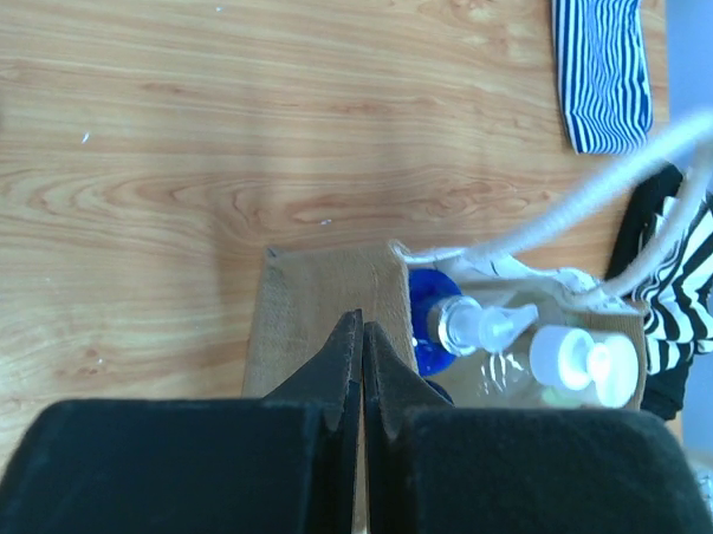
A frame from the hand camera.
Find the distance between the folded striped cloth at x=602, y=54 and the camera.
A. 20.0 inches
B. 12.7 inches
A.
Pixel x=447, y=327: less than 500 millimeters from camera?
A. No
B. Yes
B.
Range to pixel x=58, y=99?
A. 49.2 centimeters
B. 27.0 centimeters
B.
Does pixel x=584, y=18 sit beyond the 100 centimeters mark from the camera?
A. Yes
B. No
B.
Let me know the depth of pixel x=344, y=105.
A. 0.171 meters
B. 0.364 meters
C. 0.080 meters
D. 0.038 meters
B.
